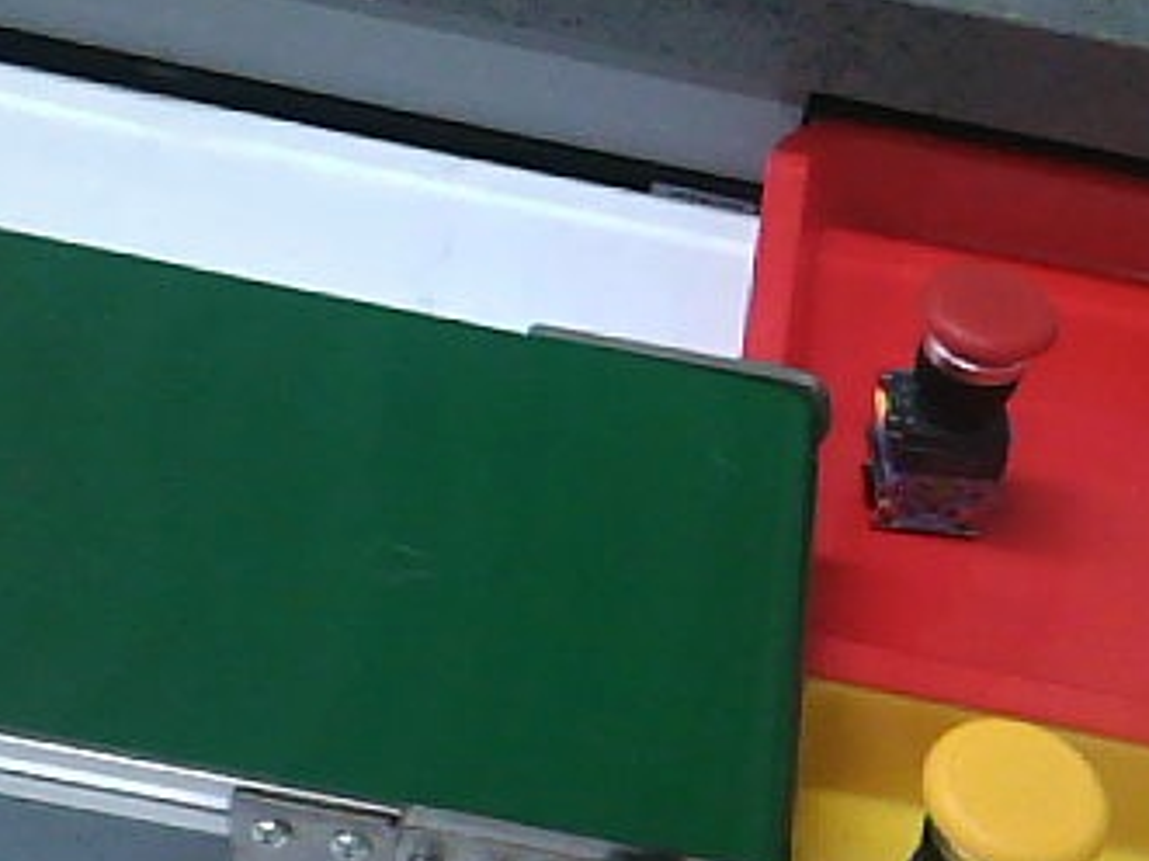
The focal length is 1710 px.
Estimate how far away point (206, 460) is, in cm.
39.0
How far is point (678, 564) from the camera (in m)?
0.39
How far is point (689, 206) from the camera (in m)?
0.61
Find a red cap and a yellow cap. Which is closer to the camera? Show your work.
Red cap: pixel (994, 317), depth ≈ 45.6 cm
Yellow cap: pixel (1008, 793), depth ≈ 34.4 cm
Comparison: 34.4 < 45.6
Closer to the camera: yellow cap
